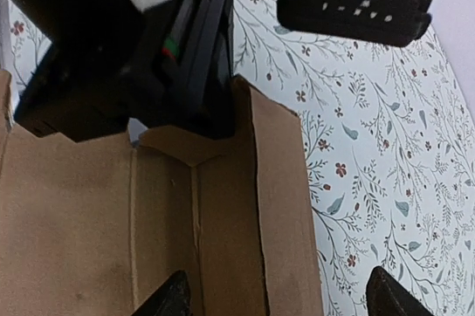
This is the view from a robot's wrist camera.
To push the box located at (x=101, y=216) off the nearer of the photo's left and right edges, which side of it do I poke, left or right?
A: left
B: right
B
Swiping the red flower located at (x=340, y=168) away from the gripper: right or left, from the camera's view?
A: left
B: right
B
If the box located at (x=101, y=216) were shoved to the left across the picture, would it head toward the edge or the middle?
A: the edge
B: the middle
A
